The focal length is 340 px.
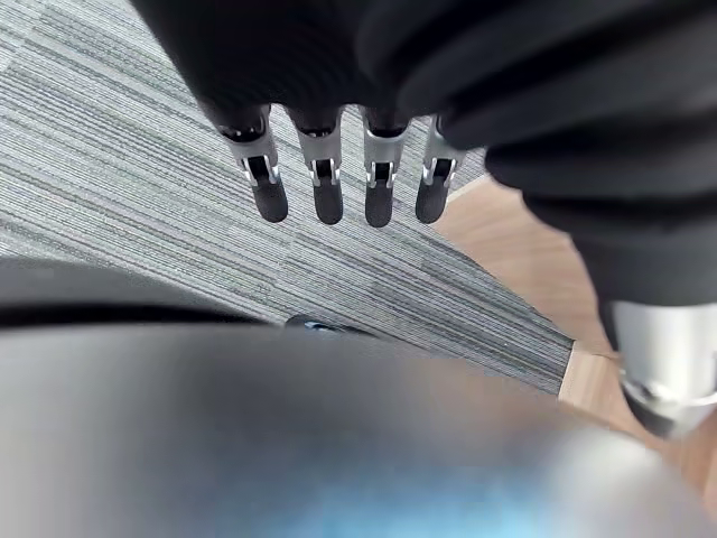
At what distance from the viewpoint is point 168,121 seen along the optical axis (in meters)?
0.52

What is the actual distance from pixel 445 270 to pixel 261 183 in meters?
0.52

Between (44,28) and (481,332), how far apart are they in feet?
2.76

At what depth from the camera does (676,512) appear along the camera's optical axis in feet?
0.18

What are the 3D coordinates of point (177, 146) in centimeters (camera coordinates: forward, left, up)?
(52.1, 29.2, 20.4)

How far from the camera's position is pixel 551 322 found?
0.69 meters

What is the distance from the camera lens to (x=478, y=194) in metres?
0.41

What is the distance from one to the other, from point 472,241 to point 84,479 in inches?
20.97

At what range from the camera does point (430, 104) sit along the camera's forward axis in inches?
2.08

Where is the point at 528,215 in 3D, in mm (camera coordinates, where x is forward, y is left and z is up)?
(390, -183, 73)

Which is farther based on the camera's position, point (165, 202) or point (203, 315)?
point (165, 202)

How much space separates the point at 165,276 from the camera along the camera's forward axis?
1.671ft

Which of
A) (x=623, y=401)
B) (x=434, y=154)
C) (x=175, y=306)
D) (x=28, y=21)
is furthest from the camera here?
(x=623, y=401)

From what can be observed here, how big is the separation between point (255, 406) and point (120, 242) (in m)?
0.57

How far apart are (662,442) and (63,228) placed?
1.08 meters

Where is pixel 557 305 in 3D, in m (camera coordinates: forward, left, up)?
(0.550, -0.305, -0.042)

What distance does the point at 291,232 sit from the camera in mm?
562

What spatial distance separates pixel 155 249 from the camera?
507 millimetres

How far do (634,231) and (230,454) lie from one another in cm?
5.8

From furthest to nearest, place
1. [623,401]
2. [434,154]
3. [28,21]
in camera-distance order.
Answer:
[623,401] > [28,21] > [434,154]

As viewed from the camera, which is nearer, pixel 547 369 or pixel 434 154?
pixel 434 154

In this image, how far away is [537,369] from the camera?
2.207 feet

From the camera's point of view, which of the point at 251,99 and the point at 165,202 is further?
the point at 165,202
